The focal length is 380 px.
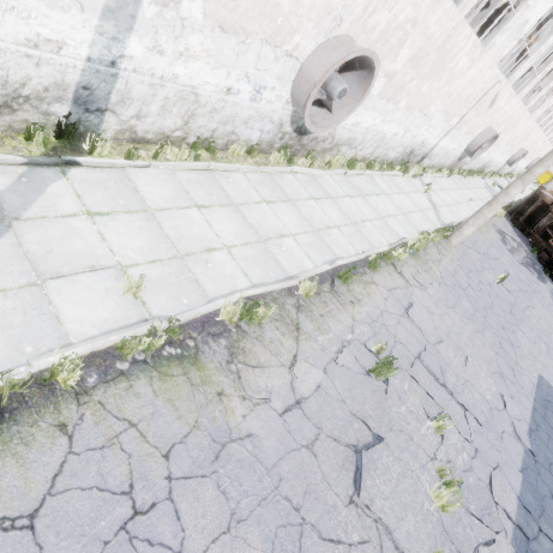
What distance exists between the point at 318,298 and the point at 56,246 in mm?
4482

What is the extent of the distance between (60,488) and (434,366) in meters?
7.05

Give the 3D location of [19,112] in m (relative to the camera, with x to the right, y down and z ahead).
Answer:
(-3.70, -2.39, 5.64)

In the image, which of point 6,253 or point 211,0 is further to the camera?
point 211,0

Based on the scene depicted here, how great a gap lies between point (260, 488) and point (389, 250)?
722 cm

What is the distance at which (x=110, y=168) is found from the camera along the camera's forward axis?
6541mm

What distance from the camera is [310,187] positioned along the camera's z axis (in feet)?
34.6

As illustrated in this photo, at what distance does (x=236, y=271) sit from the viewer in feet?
21.9

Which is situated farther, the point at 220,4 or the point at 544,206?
the point at 544,206

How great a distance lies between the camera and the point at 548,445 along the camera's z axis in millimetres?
8967

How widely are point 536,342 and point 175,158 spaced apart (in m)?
13.1

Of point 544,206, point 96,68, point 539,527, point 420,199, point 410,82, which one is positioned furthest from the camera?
point 544,206

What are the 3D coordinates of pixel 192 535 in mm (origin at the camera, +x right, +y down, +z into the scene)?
(-809, 2523, 3915)

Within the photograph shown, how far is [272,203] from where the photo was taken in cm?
885

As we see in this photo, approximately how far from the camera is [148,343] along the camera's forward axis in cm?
477

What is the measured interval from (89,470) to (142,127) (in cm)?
574

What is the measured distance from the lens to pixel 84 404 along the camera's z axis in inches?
162

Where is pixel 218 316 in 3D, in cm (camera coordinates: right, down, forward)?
(-85, 58, 584)

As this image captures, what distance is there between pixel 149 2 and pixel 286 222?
4.68 meters

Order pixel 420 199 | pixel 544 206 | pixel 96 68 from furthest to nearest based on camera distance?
1. pixel 544 206
2. pixel 420 199
3. pixel 96 68

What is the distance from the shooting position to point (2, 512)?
130 inches

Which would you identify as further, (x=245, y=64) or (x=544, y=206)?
(x=544, y=206)

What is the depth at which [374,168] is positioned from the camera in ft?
47.4
